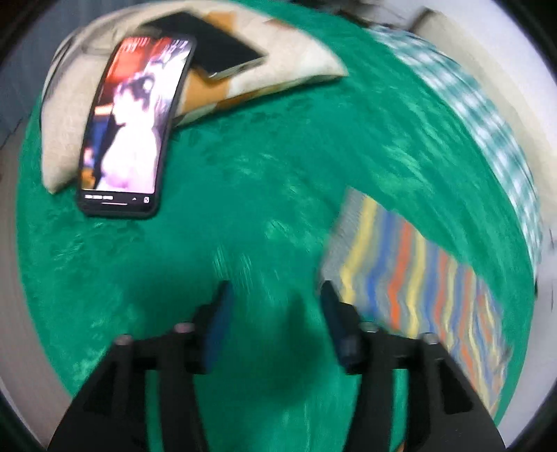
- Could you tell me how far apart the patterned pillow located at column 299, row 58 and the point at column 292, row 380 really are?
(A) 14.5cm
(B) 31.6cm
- B
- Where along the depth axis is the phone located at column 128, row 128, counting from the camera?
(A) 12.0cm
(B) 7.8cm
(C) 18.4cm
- A
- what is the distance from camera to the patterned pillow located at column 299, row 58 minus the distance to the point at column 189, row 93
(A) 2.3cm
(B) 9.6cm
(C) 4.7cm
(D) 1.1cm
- C
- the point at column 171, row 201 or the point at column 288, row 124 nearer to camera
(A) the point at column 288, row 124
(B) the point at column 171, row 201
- B
